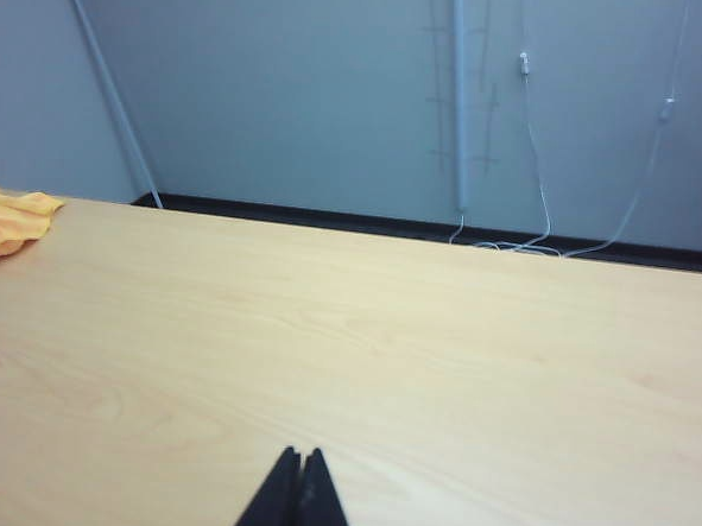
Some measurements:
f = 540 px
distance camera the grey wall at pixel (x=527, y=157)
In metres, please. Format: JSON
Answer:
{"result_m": 2.09}
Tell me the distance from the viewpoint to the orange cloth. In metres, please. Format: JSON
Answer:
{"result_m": 0.93}
